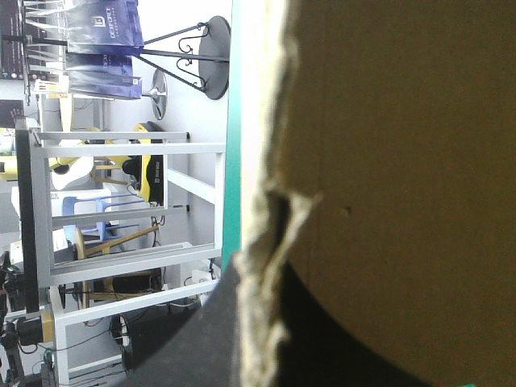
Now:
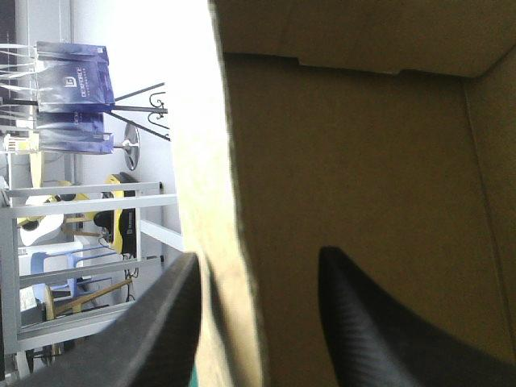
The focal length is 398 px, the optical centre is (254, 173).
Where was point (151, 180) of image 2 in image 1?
[179, 130]
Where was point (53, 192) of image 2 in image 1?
[83, 137]
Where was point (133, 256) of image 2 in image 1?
[160, 204]
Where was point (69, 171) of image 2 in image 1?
[98, 120]
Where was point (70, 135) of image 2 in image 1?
[99, 78]
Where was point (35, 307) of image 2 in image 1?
[67, 248]
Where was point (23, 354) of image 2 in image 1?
[56, 288]
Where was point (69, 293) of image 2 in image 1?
[98, 237]
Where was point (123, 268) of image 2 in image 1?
[150, 214]
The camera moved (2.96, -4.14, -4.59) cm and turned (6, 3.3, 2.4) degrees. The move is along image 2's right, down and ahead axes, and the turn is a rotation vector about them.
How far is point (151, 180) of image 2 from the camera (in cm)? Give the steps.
Same point in image 1: (179, 130)
Lens distortion: small
Without the rotation = (179, 130) rotated by (-6, -3.3, -2.4) degrees = (155, 175)
Shift in y = 175 - 180 = -5 px, too small to triangulate
Depth ~ 331.0 cm
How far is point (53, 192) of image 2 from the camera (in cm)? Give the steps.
Same point in image 1: (83, 137)
Lens distortion: small
Without the rotation = (83, 137) rotated by (-6, -3.3, -2.4) degrees = (55, 186)
Shift in y = 186 - 192 = -6 px, too small to triangulate
Depth ~ 280.0 cm
